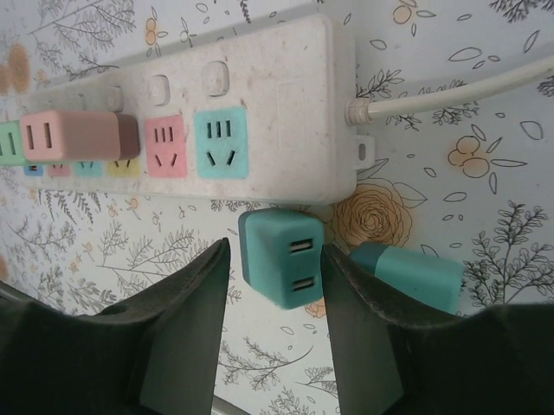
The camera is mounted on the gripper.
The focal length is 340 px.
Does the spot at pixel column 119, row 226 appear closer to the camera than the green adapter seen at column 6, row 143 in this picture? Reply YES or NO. NO
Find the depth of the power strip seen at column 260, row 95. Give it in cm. 15.2
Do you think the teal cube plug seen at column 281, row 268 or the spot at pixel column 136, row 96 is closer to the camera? teal cube plug seen at column 281, row 268
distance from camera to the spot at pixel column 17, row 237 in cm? 39.9
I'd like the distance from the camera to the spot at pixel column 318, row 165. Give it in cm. 14.3
